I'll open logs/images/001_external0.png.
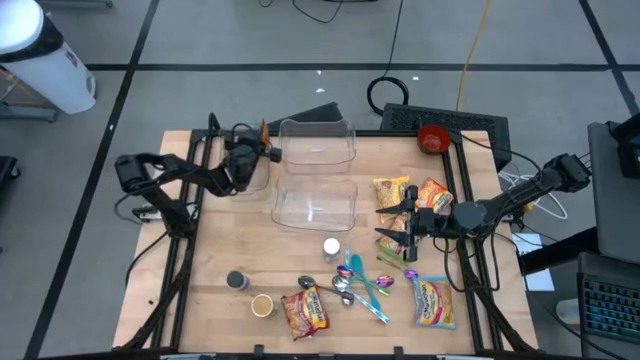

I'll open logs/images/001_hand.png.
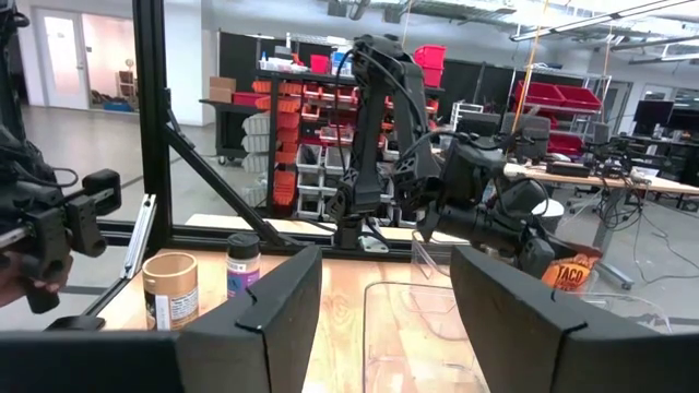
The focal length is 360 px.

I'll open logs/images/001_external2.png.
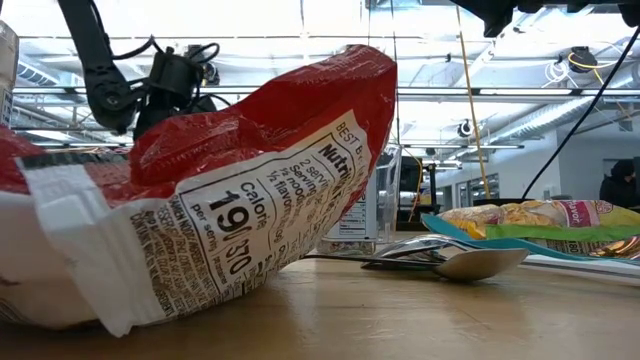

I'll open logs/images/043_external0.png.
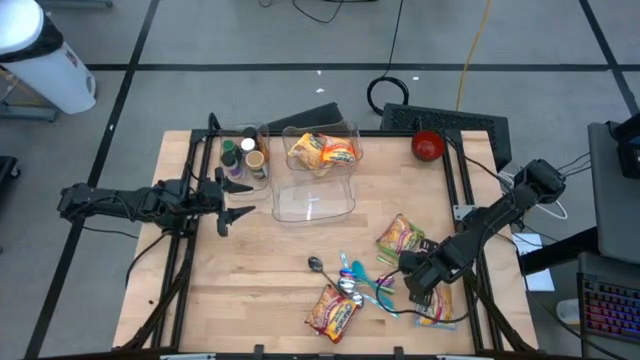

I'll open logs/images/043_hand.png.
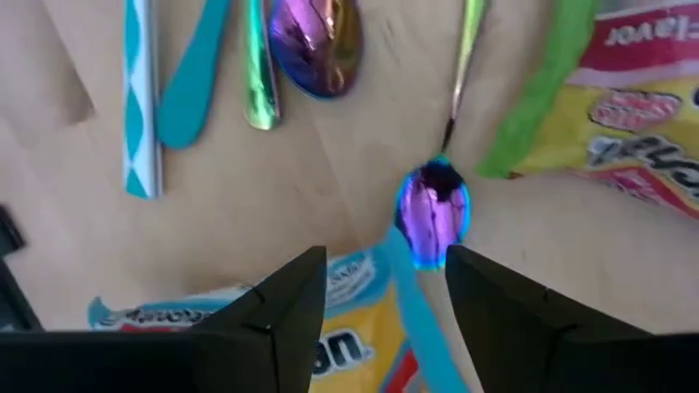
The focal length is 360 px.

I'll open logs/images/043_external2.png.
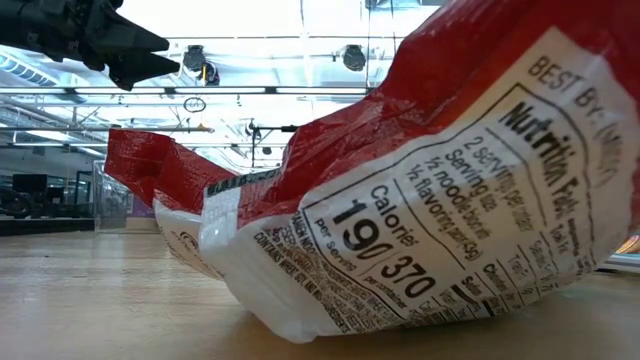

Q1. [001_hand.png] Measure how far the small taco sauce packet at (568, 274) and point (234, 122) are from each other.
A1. About 12.3 feet, straight-line.

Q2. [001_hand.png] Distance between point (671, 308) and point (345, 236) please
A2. I get 8.9 feet.

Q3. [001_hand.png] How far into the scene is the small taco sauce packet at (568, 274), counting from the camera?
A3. Close to 1.7 feet.

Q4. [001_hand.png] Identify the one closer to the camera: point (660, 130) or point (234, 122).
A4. Point (234, 122) is closer to the camera.

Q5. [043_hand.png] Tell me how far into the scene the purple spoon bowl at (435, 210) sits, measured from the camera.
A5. Roughly 0.4 feet from the viewpoint.

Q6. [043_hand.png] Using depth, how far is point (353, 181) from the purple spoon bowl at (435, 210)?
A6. About 0.1 feet, straight-line.

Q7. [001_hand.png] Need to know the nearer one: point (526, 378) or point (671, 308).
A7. Point (526, 378), by the look of it.

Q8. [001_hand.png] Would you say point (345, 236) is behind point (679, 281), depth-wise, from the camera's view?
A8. no

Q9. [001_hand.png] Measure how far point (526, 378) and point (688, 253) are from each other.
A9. Around 14.3 feet, point to point.

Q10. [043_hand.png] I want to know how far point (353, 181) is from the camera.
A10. Its depth is about 0.5 feet.

